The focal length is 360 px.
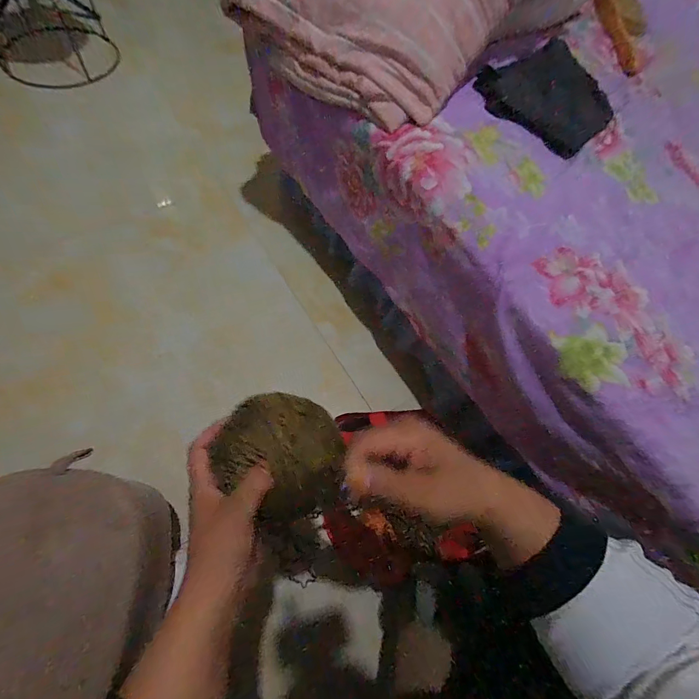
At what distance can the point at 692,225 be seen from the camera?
530 mm

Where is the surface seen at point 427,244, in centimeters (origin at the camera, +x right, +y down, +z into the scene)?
(12.4, -16.7, 56.7)

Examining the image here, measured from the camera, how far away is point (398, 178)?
21.96 inches

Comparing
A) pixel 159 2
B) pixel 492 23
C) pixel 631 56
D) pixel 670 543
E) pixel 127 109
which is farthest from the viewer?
pixel 127 109

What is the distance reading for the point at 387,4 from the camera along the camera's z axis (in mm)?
513

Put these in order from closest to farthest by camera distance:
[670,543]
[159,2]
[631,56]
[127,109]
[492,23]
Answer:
[670,543], [492,23], [631,56], [159,2], [127,109]

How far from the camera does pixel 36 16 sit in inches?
39.43

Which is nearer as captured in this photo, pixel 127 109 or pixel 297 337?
pixel 297 337

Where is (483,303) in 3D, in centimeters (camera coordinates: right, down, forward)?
(19.3, -6.6, 51.3)

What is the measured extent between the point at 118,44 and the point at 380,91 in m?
1.010

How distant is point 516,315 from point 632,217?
230 mm

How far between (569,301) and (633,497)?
0.257 metres

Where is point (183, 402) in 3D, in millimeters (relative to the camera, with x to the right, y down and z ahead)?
(-353, 114, 763)

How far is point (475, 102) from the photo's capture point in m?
0.565

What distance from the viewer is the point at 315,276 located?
911mm

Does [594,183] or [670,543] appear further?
[594,183]

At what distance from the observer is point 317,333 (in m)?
0.852

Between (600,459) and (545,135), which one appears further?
(545,135)

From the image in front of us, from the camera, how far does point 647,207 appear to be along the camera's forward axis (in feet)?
1.732

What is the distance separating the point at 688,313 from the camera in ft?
1.537

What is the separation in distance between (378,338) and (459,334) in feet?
0.905

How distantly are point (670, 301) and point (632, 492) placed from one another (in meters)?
0.251

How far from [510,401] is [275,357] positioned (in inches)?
20.25
